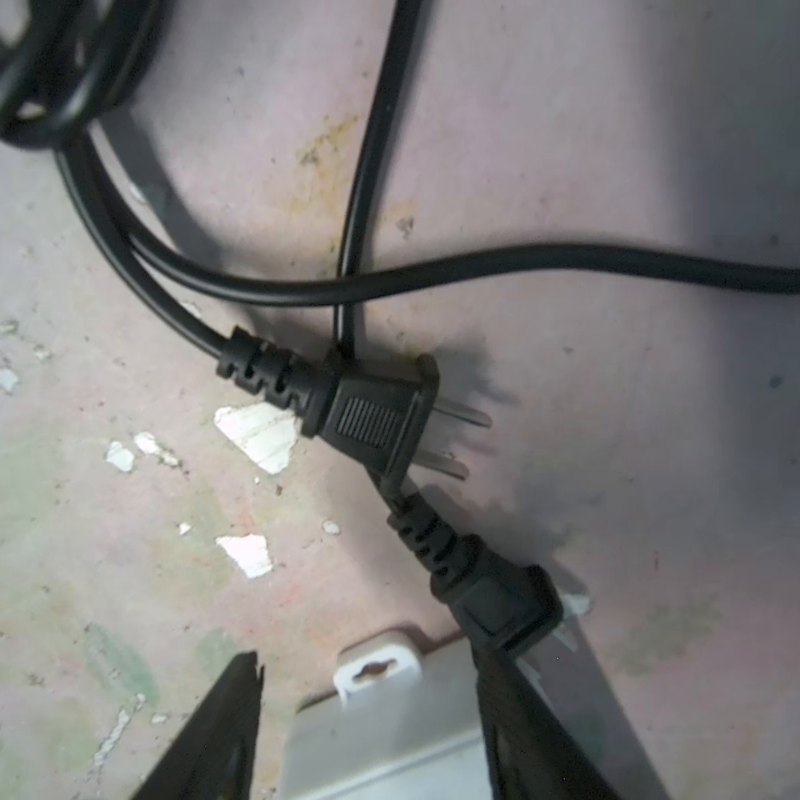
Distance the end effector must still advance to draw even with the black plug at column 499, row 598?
2 cm.
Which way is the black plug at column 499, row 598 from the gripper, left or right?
Right.
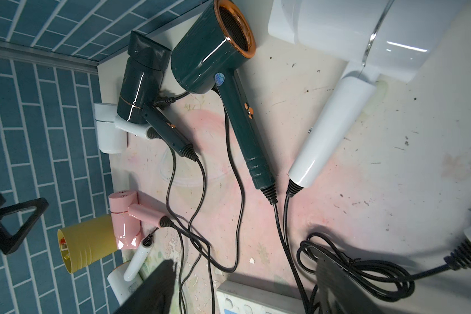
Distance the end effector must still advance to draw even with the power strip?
11 cm.
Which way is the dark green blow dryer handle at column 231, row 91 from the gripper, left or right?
Left.
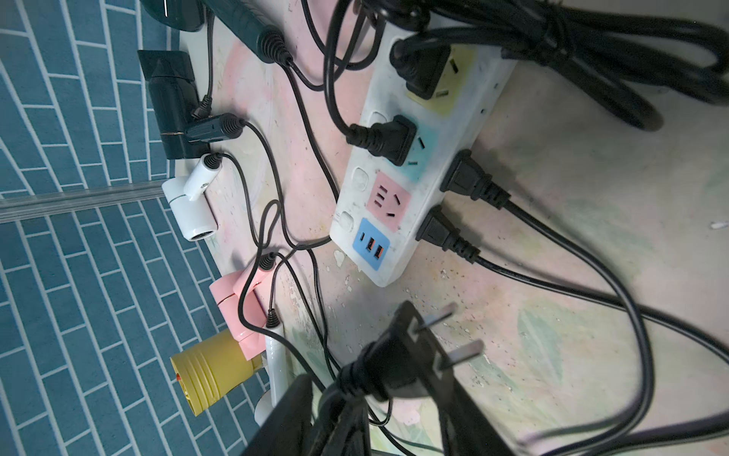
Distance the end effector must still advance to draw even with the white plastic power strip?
13 cm.
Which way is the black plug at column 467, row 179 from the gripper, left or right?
Right.
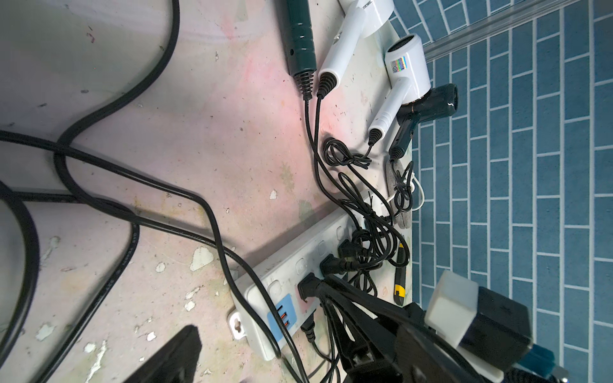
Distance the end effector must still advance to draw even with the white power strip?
12 cm.
